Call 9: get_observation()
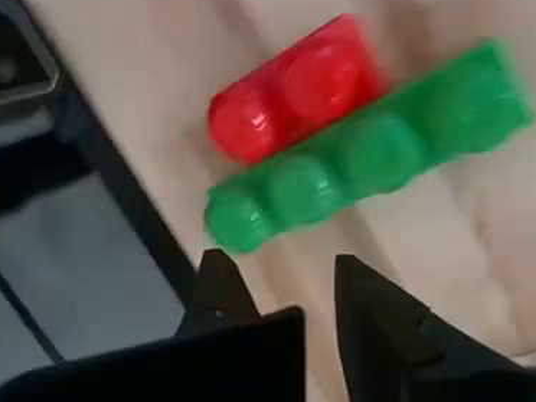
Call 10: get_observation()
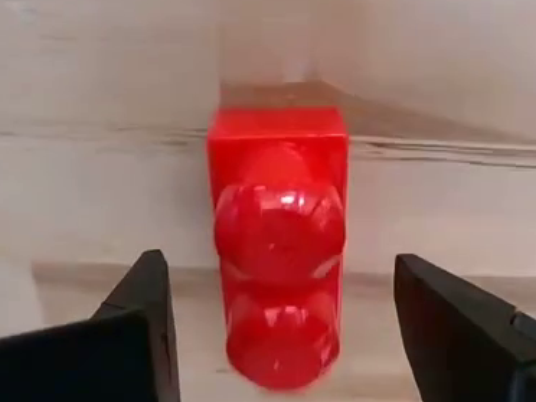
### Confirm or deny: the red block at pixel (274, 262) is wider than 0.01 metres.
Yes.

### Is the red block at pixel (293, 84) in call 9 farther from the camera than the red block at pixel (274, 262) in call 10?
Yes.

